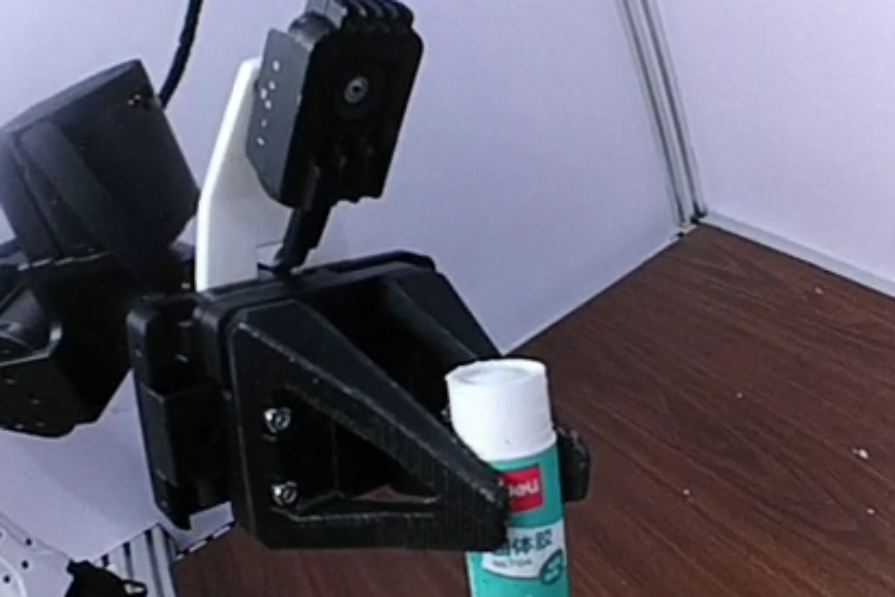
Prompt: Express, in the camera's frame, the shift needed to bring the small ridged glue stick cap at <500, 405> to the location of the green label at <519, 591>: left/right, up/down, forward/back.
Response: Right 5 millimetres, down 44 millimetres and forward 4 millimetres.

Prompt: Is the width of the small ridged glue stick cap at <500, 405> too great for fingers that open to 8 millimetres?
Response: Yes.

